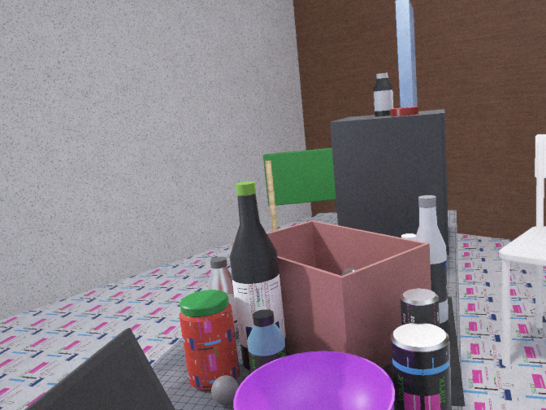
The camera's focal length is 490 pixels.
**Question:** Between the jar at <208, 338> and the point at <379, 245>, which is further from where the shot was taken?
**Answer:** The point at <379, 245>.

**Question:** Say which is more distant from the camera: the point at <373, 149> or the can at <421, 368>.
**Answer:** The point at <373, 149>.

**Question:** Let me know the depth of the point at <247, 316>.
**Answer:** 76.7 centimeters.

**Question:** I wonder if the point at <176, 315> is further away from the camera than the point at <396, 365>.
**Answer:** Yes.

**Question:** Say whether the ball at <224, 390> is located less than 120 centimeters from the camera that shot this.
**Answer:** Yes.

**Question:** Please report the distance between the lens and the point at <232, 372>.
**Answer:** 75.4 centimeters.

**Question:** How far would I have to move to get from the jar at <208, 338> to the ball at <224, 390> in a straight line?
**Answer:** 7.8 centimeters.

